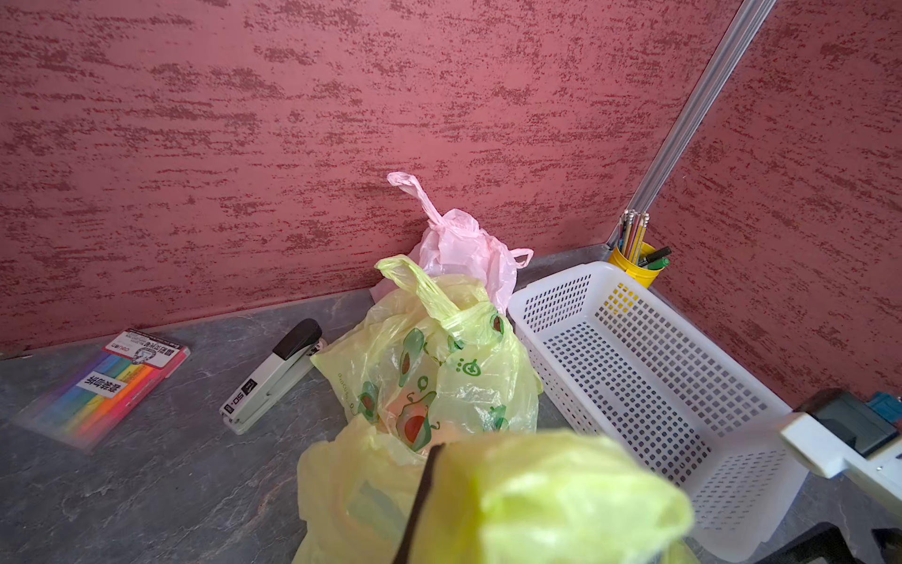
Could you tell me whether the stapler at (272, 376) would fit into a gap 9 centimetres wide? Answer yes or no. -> Yes
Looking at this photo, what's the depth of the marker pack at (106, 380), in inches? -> Estimated at 15.4 inches.
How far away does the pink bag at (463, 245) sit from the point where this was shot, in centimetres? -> Estimated at 44.7 centimetres.
